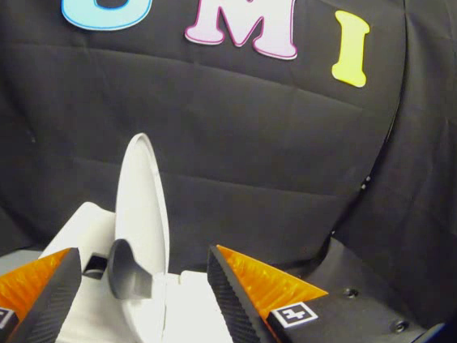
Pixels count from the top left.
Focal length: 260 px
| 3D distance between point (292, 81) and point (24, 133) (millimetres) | 992 |
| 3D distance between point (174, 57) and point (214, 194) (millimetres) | 578 |
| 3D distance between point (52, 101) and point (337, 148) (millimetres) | 1097 |
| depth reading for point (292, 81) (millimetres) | 844 |
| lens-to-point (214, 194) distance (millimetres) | 996 |
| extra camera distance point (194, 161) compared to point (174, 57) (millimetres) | 179 |
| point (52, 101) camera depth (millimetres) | 697 |
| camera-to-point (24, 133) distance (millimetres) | 718 |
